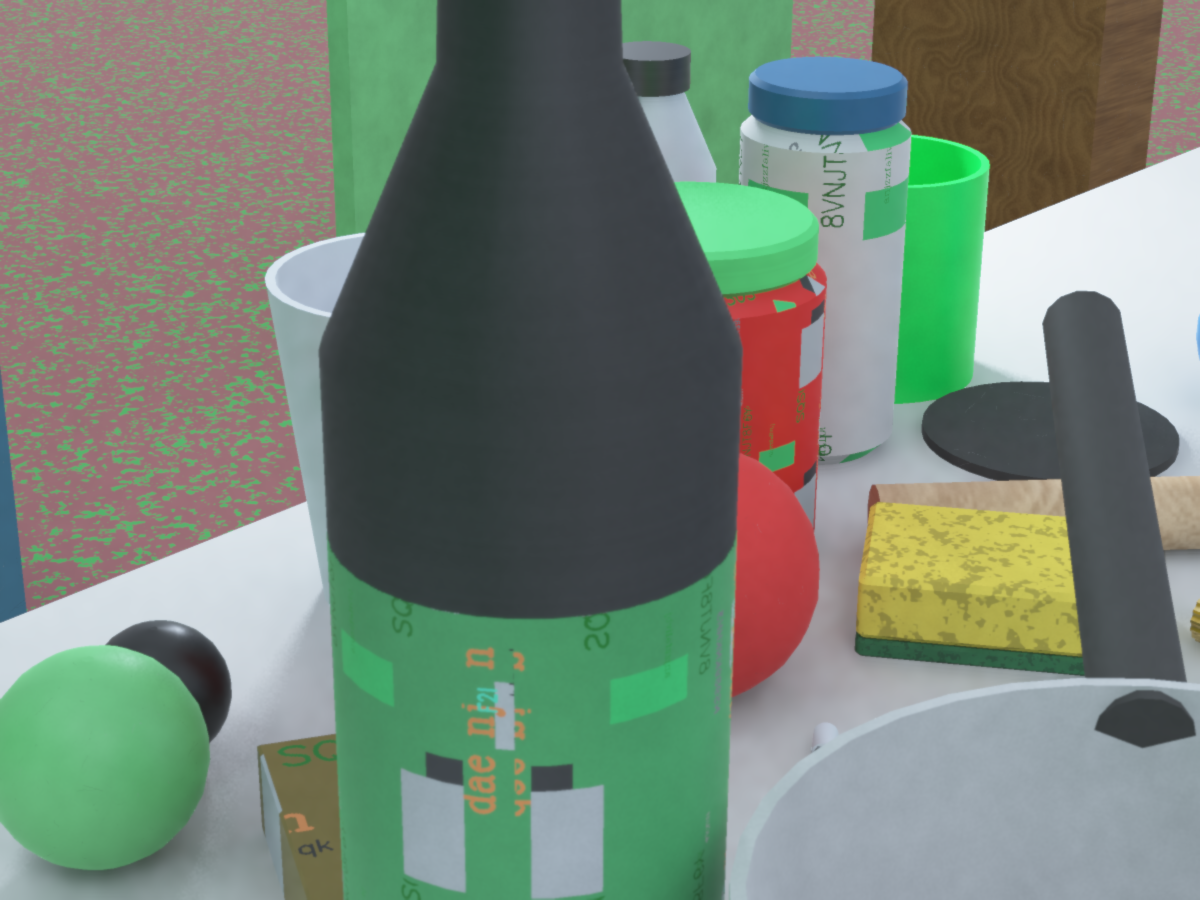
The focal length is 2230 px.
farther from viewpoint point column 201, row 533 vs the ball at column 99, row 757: point column 201, row 533
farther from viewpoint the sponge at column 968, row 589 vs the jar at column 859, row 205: jar
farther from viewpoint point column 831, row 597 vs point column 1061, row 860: point column 831, row 597
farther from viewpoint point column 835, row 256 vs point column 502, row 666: point column 835, row 256
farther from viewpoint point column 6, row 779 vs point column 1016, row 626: point column 1016, row 626
